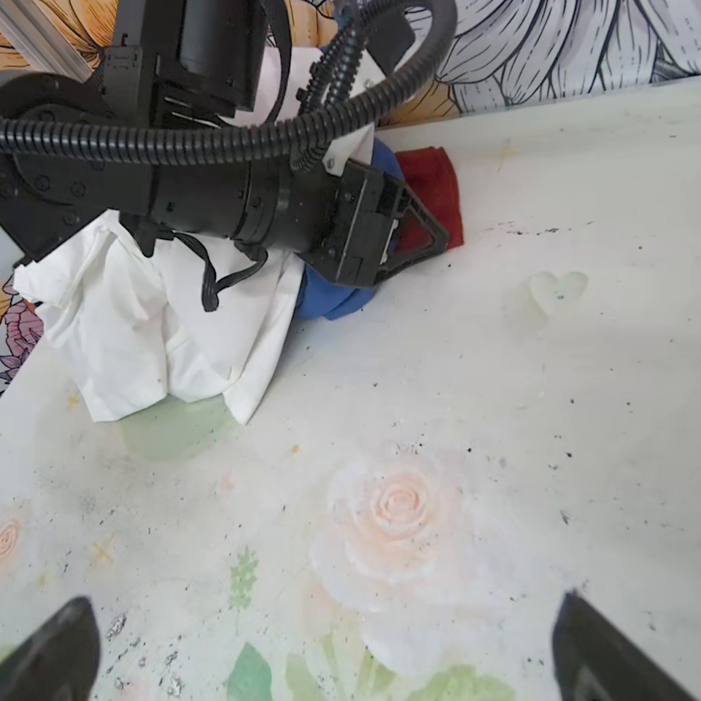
Please identify whether the red cloth @ (427, 168) or the blue cloth @ (320, 302) is closer to the gripper's fingertips.
1. the blue cloth
2. the red cloth
1. the blue cloth
right or left: where does the red cloth @ (427, 168) have to go to get to the white cloth @ (145, 347)?
1. left
2. right
1. left
Image-space vertical direction needed to move the white cloth @ (145, 347) onto the red cloth @ (427, 168): up or down?
1. up
2. down
1. up
Suppose the gripper extends 5 inches forward. Do the fingertips end up short of the point level with the white cloth @ (145, 347)?
1. No
2. Yes
2. Yes
